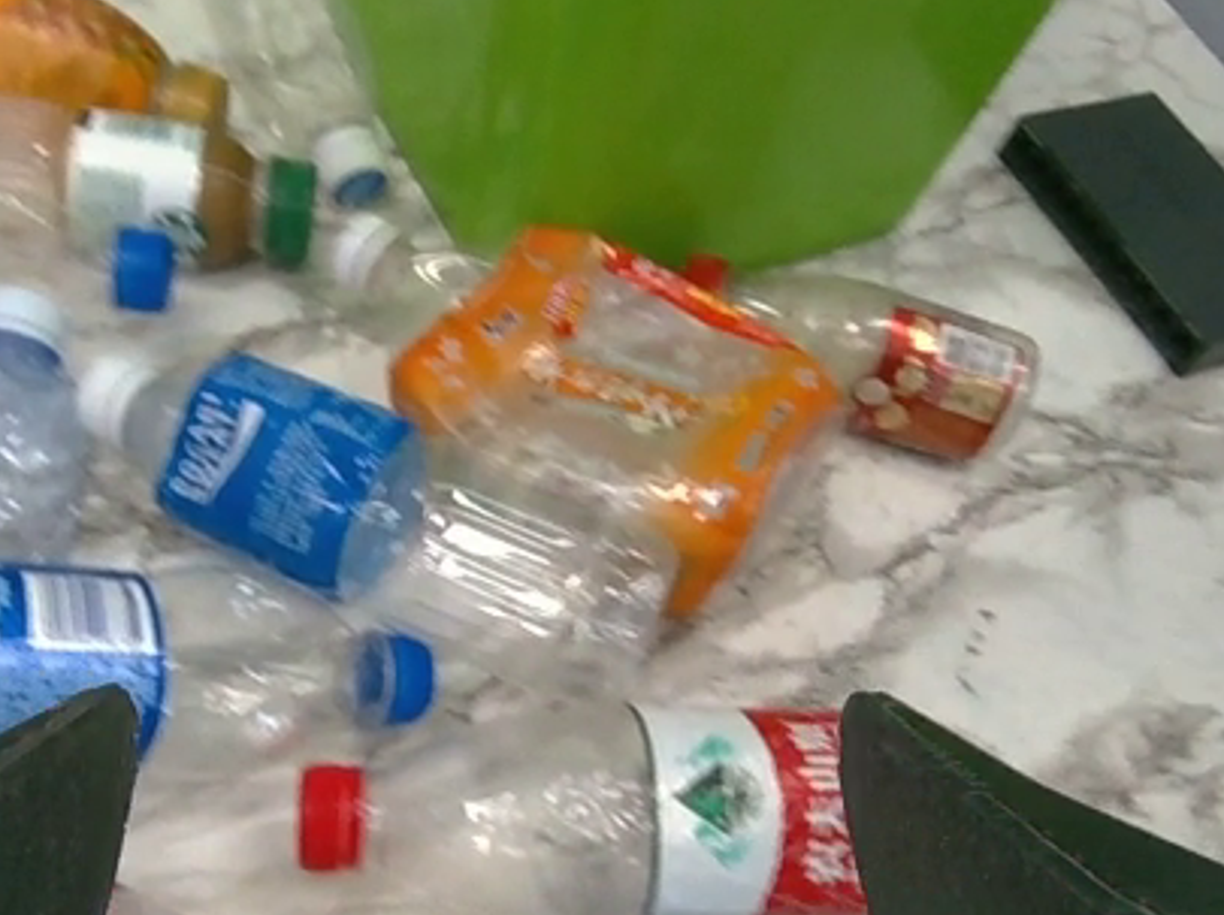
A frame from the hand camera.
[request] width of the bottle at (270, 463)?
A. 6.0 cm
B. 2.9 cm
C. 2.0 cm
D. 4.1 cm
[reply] A
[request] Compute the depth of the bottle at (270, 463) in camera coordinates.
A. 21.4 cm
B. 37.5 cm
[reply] B
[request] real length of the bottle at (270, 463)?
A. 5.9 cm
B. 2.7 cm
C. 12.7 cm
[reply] C
